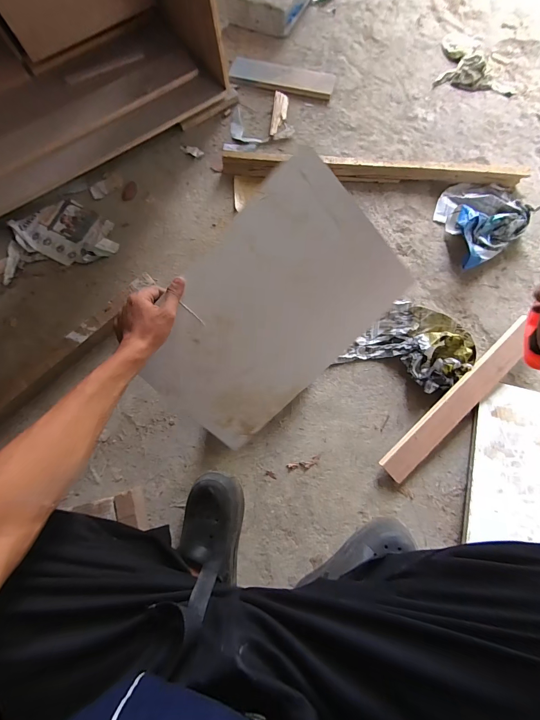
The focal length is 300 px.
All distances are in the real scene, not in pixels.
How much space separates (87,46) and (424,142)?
1.006 meters

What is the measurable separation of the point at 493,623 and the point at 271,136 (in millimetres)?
1074

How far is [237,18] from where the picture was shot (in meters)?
0.996

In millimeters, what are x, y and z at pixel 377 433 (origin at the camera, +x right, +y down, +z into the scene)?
(241, 165, 672)

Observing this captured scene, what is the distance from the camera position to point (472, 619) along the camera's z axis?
0.277 meters

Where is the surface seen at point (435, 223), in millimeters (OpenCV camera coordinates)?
(428, -352, 777)

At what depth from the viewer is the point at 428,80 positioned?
88.0cm

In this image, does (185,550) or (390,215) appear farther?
(390,215)

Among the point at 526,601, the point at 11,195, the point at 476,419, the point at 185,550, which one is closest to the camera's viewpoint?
the point at 526,601

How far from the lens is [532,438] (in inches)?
24.65

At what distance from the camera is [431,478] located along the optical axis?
64.8cm

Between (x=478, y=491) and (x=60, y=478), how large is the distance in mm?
713

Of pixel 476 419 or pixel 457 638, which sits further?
pixel 476 419

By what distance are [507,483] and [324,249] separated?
59.6 centimetres

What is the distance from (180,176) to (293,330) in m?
0.655

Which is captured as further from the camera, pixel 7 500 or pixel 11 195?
pixel 11 195

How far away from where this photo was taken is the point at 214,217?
824mm

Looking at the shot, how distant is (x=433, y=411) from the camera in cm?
63.7

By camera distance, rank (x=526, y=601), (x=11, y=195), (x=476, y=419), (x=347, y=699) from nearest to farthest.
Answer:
1. (x=526, y=601)
2. (x=347, y=699)
3. (x=476, y=419)
4. (x=11, y=195)

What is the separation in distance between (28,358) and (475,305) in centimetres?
111.2

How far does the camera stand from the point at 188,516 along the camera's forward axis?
598mm

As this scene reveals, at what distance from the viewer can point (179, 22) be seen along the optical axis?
0.855m

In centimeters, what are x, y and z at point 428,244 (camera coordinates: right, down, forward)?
(40.5, -29.3, 76.4)
